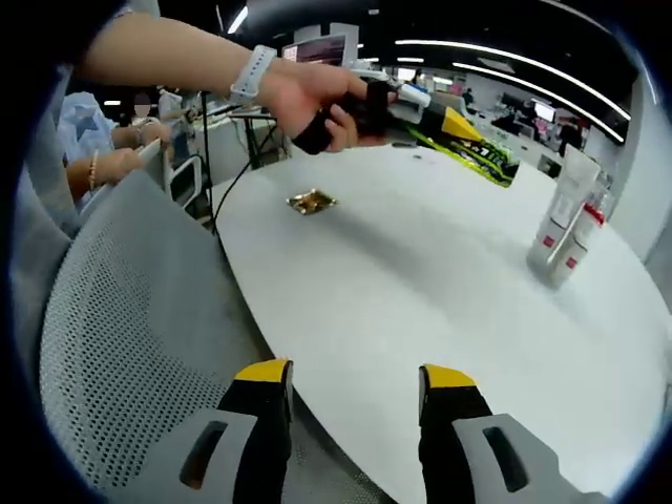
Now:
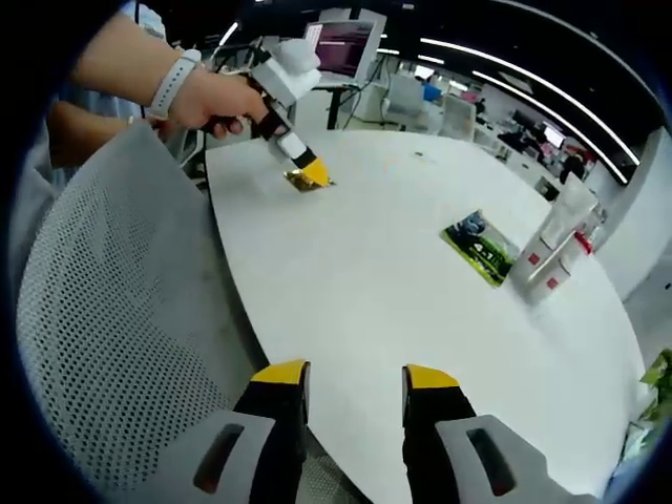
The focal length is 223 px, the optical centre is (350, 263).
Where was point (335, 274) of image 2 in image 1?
[350, 291]
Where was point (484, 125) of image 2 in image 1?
[476, 115]
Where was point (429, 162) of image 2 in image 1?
[429, 163]
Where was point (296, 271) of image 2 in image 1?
[311, 294]
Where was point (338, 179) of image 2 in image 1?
[340, 197]
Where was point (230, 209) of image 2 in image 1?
[239, 241]
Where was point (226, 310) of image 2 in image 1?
[247, 340]
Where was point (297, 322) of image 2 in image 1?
[318, 344]
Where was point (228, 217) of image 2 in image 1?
[236, 248]
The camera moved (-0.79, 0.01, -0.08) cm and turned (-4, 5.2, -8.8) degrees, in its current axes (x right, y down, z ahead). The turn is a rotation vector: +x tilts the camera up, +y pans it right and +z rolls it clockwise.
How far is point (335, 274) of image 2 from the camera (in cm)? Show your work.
Match in image 1: (350, 291)
Lens distortion: small
Without the rotation = (350, 291) rotated by (4, -5.2, 8.8) degrees = (327, 274)
Shift in x = 327 - 335 = -8 px, too small to triangulate
Depth by eye ≈ 22.4 cm
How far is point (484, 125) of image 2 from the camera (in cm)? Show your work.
Match in image 1: (476, 115)
Lens distortion: too large to triangulate
Depth by eye ≈ 215.3 cm
